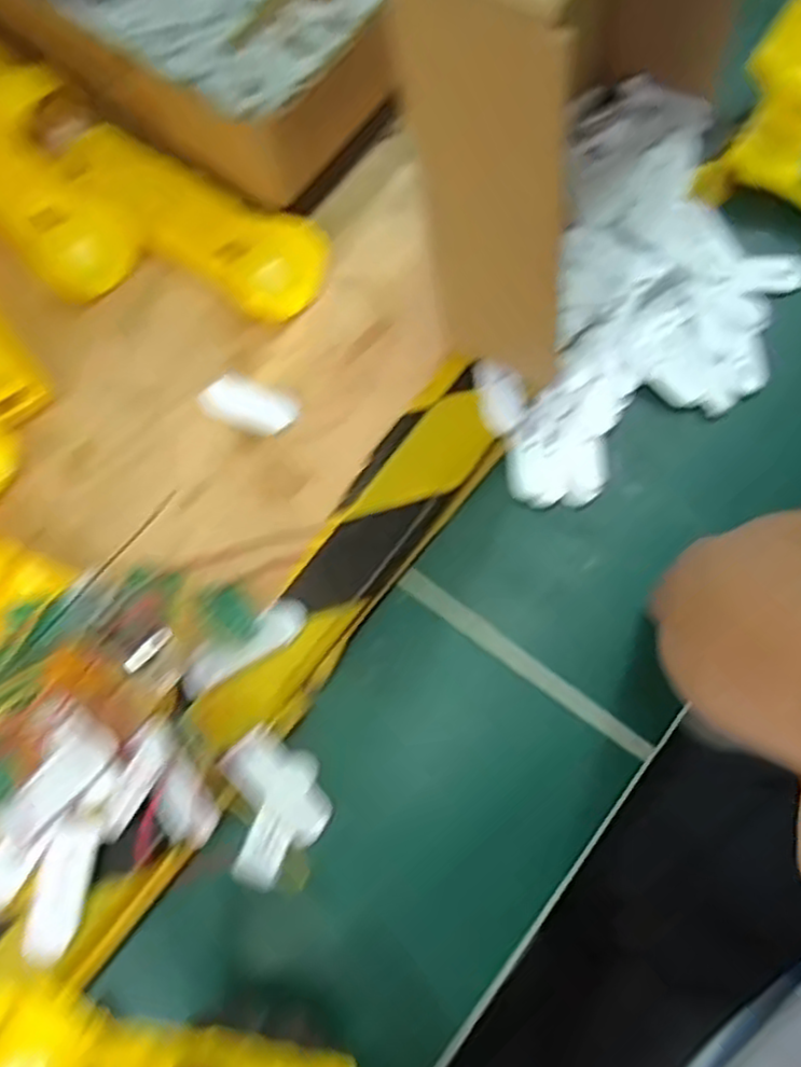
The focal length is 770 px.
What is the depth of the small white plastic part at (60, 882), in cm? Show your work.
Endpoints: (79, 816), (38, 967)
True size: about 7.1 cm
Size in pixels = sqrt((79 - 38)^2 + (967 - 816)^2) = 156 px
Distance from the camera = focal length * true size / size in pixels = 770 * 7.1 / 156 = 35.0 cm
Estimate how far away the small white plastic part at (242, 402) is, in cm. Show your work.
Endpoints: (204, 388), (292, 425)
True size: about 5.0 cm
Size in pixels = sqrt((292 - 204)^2 + (425 - 388)^2) = 95 px
Distance from the camera = focal length * true size / size in pixels = 770 * 5.0 / 95 = 40.5 cm
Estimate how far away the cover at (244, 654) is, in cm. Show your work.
Endpoints: (184, 682), (306, 610)
True size: about 6.9 cm
Size in pixels = sqrt((306 - 184)^2 + (682 - 610)^2) = 142 px
Distance from the camera = focal length * true size / size in pixels = 770 * 6.9 / 142 = 37.4 cm
